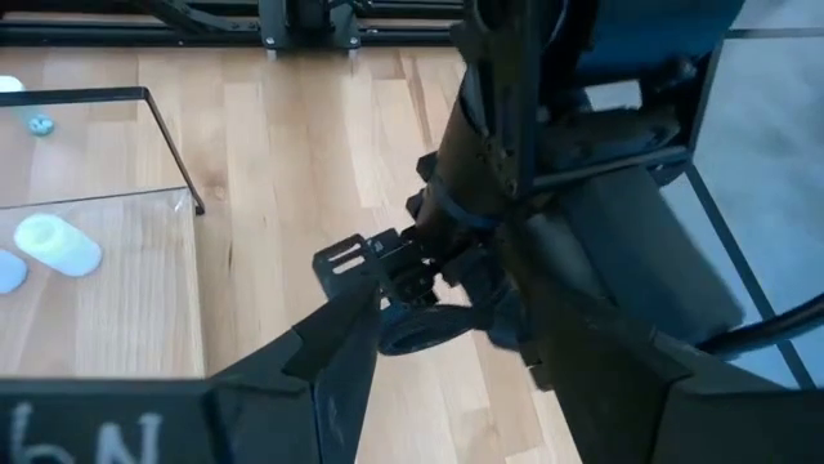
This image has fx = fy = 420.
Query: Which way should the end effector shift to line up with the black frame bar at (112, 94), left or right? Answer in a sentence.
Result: Compared with the jaws, the black frame bar at (112, 94) is off to the left.
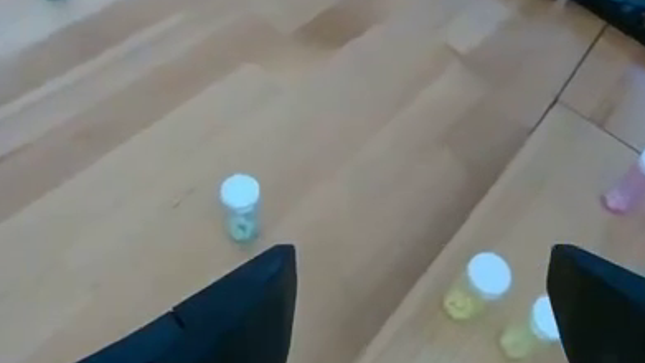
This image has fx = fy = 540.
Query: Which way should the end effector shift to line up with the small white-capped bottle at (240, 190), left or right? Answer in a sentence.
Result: Compared with the jaws, the small white-capped bottle at (240, 190) is off to the left.
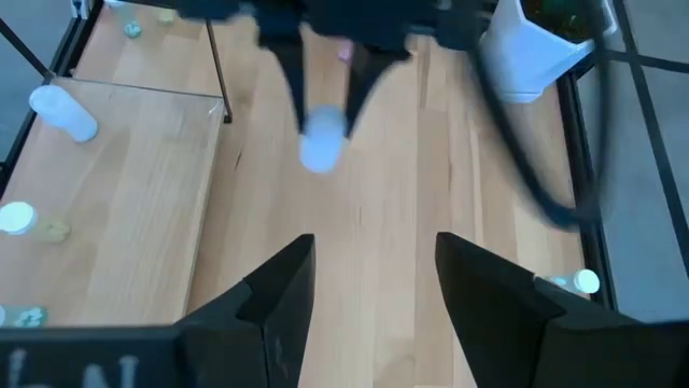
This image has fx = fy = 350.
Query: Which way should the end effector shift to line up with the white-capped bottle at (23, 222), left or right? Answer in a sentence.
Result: Compared with the jaws, the white-capped bottle at (23, 222) is off to the left.
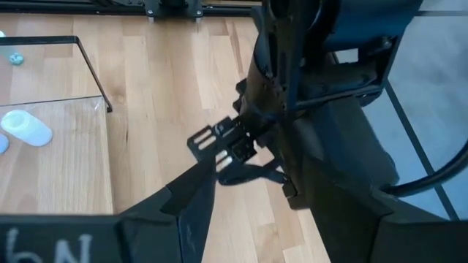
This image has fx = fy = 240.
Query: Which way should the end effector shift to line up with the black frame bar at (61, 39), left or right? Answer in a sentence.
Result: Compared with the jaws, the black frame bar at (61, 39) is off to the left.
